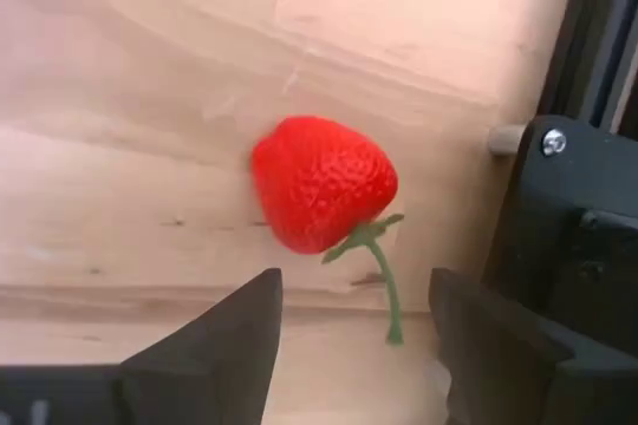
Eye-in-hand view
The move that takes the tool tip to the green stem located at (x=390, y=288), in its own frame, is 0.017 metres to the right, 0.031 metres down and 0.046 metres forward.
